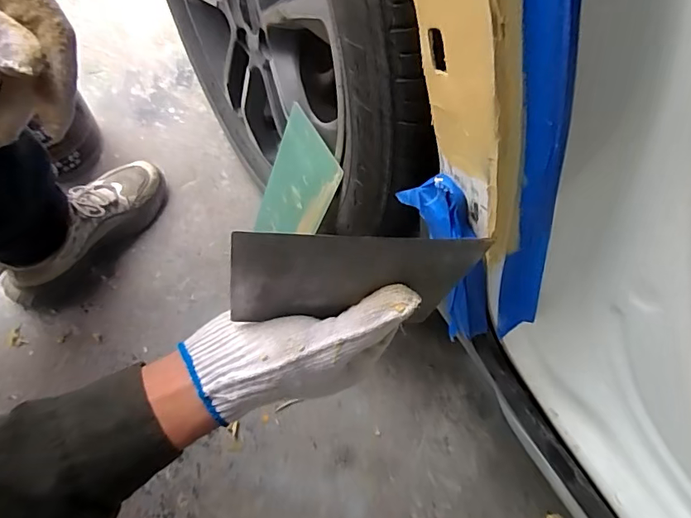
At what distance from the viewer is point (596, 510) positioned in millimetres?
350

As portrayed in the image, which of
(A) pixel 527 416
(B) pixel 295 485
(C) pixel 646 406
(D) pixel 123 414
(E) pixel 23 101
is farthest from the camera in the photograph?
(B) pixel 295 485

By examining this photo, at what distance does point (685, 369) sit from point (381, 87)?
25.9 cm

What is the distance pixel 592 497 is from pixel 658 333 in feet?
0.450

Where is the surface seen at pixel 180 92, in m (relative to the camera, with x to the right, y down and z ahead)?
(-0.299, -0.303, 0.875)

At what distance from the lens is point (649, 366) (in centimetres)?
30.2

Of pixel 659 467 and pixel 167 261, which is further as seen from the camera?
pixel 167 261

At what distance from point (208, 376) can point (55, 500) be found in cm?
10.6

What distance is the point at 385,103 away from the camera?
13.64 inches

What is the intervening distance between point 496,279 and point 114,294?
0.589 meters

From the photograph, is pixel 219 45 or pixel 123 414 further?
pixel 219 45

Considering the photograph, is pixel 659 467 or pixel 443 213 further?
pixel 659 467

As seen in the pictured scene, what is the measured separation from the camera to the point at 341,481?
629 millimetres

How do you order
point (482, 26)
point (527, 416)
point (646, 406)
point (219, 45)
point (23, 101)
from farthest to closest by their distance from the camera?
point (219, 45) → point (527, 416) → point (646, 406) → point (23, 101) → point (482, 26)

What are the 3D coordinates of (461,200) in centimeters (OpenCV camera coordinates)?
(6.6, -3.3, 27.7)

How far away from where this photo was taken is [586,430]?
0.348 m

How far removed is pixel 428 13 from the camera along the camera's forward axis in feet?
0.689

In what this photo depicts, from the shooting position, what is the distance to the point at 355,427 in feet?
2.155

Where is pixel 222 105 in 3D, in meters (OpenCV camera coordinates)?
(-0.195, -0.242, 0.762)

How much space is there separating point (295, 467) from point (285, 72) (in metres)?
0.485

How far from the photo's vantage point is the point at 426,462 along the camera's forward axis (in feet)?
2.134

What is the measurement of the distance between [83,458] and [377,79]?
0.978 feet

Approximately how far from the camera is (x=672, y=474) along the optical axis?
324mm
